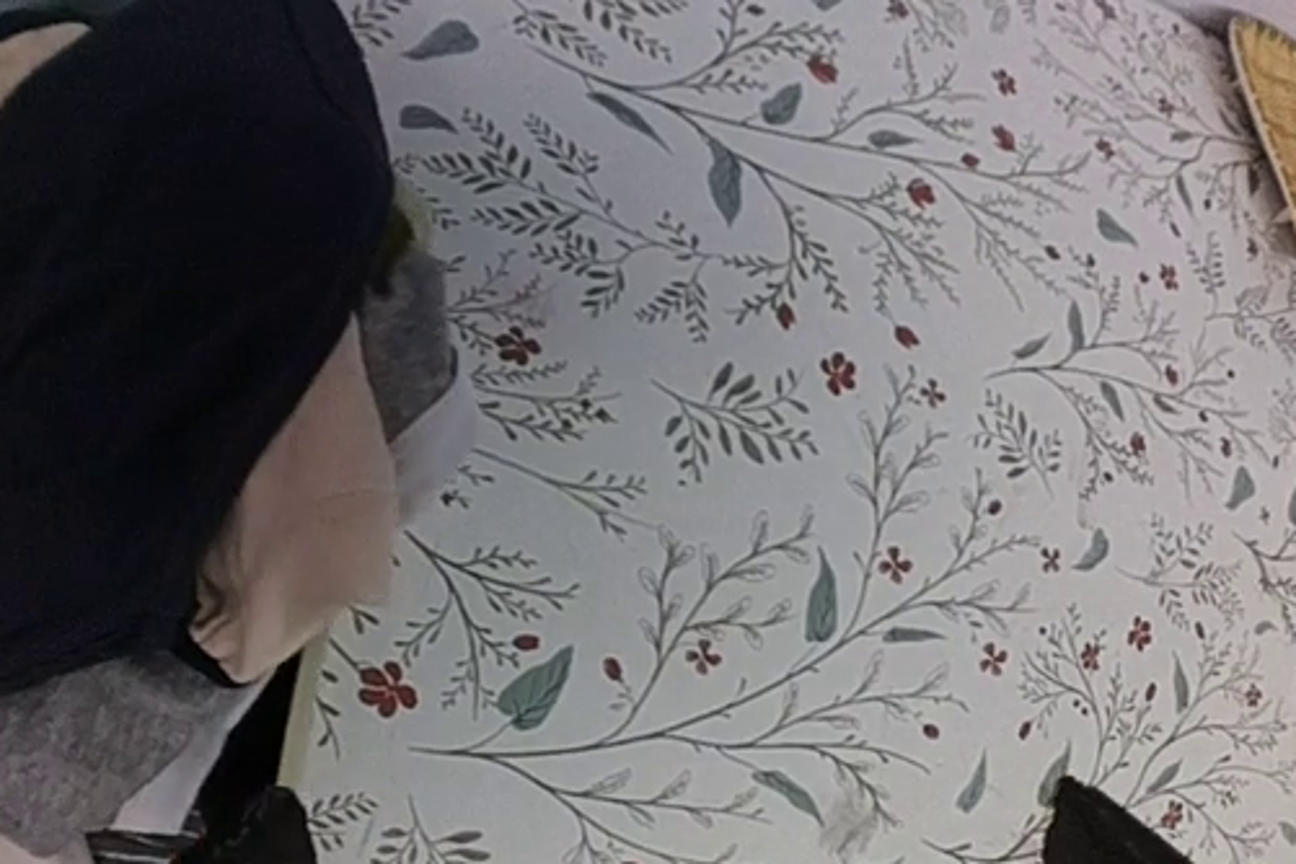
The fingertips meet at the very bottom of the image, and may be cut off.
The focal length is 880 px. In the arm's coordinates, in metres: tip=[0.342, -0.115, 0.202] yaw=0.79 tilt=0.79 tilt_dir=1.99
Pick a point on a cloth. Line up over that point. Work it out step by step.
Cloth: at (45, 761)
Spot straight below the gripper: (478, 719)
Offset right in the image ≈ -0.120 m
Offset up in the image ≈ -0.014 m
Image right, in the arm's axes = (cos(yaw), sin(yaw)) = (cos(0.79), sin(0.79)) = (0.704, 0.710)
Image up, in the arm's axes = (-sin(yaw), cos(yaw)) = (-0.710, 0.704)
Move = offset right * image right + offset up * image up = -0.120 * (0.704, 0.710) + (-0.014) * (-0.710, 0.704) = (-0.075, -0.095) m
New position = tip + move = (0.342, -0.115) + (-0.075, -0.095) = (0.267, -0.210) m
Length of the move = sqrt((-0.075)^2 + (-0.095)^2) = 0.121 m
Lined up already (within 0.02 m)? 0.121 >= 0.02, so no
